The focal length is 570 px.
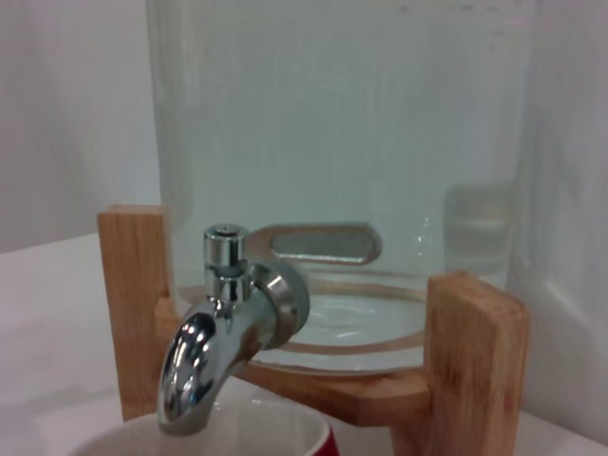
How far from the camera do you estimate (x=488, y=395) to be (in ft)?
0.592

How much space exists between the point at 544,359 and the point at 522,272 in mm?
56

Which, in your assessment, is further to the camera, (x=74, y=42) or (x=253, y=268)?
(x=74, y=42)

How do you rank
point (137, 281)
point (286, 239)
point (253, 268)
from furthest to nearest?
point (137, 281)
point (253, 268)
point (286, 239)

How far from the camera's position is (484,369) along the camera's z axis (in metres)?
0.179

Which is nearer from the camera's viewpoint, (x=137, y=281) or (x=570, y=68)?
(x=137, y=281)

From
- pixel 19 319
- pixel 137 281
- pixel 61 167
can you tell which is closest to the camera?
pixel 137 281

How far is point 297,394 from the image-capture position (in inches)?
8.39

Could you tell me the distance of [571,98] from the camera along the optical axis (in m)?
0.306

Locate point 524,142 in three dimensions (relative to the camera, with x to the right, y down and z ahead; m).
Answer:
(0.122, -0.051, 0.329)

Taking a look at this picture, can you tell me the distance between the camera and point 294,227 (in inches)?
6.39

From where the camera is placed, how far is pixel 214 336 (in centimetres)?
17.3

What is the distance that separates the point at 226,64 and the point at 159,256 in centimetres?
10.9

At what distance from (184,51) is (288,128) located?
0.046m

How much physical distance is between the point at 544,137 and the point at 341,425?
8.11 inches

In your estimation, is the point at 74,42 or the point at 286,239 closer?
the point at 286,239

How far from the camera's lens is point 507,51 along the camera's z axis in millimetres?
253

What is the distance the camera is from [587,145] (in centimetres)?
30.6

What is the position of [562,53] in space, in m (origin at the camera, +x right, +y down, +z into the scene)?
(0.131, -0.093, 0.303)

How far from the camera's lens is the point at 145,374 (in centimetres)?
28.9

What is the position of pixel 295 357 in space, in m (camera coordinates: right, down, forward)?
(-0.006, 0.048, 0.217)

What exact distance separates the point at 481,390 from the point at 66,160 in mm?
711

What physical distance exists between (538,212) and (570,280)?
43 mm
